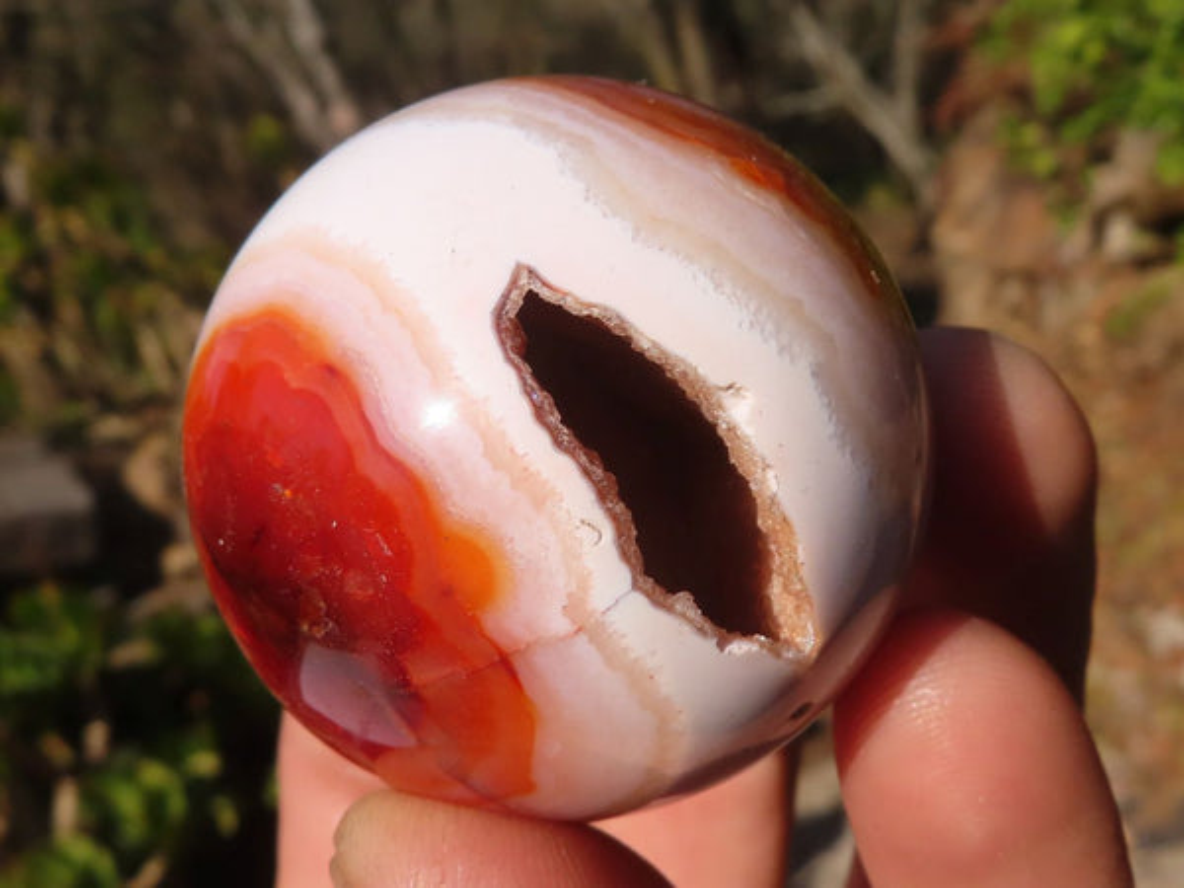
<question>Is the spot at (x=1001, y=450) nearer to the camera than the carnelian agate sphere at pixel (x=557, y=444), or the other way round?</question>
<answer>carnelian agate sphere at pixel (x=557, y=444)</answer>
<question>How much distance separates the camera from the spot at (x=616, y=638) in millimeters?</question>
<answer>114</answer>
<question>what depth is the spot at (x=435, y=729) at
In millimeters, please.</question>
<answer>120</answer>
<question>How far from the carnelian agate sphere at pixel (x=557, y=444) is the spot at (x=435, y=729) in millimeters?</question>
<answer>23</answer>
